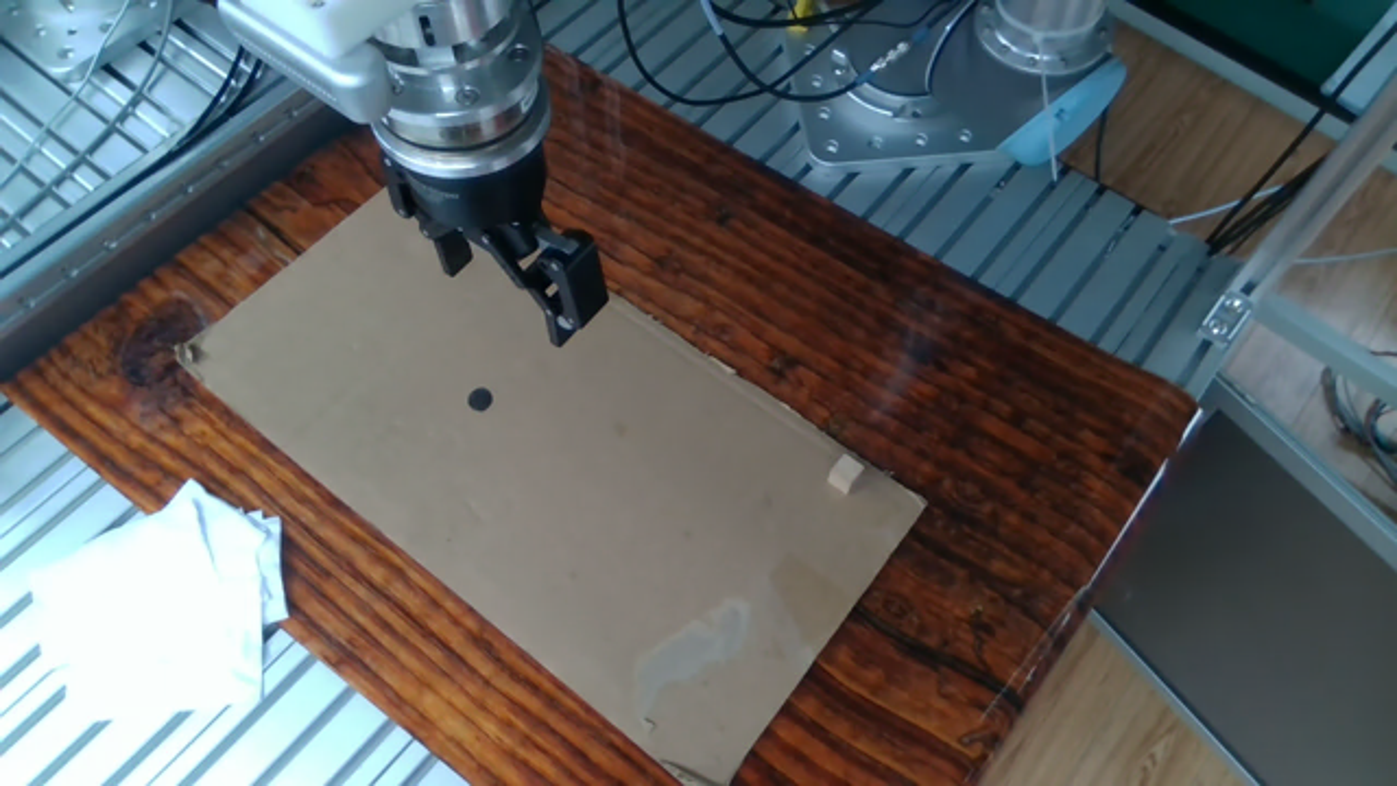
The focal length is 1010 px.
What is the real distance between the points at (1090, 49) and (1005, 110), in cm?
8.3
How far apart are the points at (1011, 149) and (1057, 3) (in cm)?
14.9
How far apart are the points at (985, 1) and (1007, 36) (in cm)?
5.6
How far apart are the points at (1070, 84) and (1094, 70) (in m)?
0.02
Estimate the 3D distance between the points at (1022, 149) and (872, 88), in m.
0.18
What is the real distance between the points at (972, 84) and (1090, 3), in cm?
13.4
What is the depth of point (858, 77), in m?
1.01
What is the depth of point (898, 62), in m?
0.95
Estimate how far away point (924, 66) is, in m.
0.92
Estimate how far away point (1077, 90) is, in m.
0.85
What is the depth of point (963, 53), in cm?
89.1
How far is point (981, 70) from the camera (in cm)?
86.9
